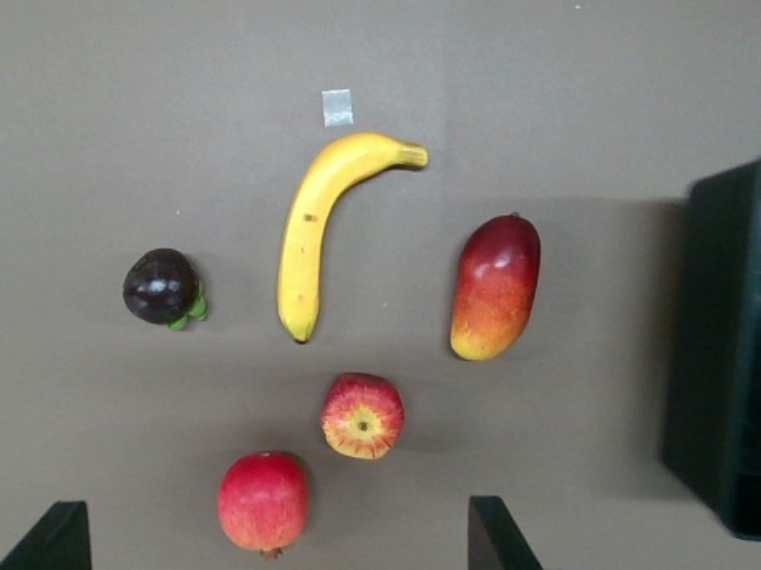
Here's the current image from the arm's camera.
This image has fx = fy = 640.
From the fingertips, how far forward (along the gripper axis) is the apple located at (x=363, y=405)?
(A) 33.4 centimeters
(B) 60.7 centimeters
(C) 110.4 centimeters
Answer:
A
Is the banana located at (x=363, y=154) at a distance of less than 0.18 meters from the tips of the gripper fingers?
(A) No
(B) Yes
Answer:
A
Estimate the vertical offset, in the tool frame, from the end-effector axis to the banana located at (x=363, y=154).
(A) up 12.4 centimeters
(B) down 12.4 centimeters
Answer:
A
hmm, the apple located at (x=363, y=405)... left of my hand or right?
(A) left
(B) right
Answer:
B
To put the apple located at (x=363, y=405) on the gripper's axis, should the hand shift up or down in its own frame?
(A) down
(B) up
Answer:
A
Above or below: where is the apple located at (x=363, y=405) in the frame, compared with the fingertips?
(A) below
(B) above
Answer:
B
